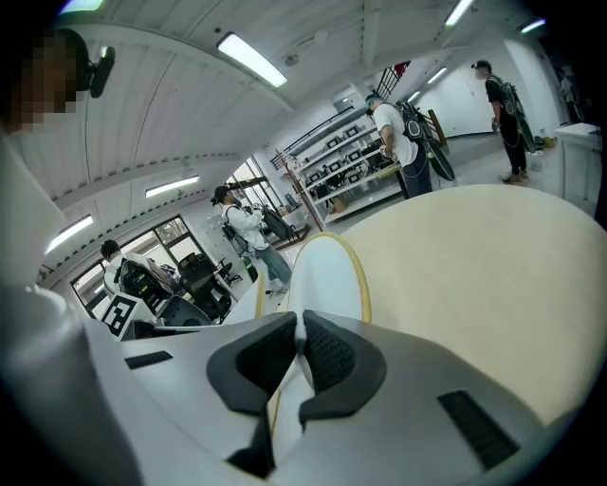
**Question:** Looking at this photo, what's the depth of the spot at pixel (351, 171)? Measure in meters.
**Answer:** Estimated at 2.73 m.

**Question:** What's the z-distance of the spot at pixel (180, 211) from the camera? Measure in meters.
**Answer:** About 3.63 m.

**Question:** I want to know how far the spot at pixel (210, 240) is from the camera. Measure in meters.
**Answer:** About 3.68 m from the camera.

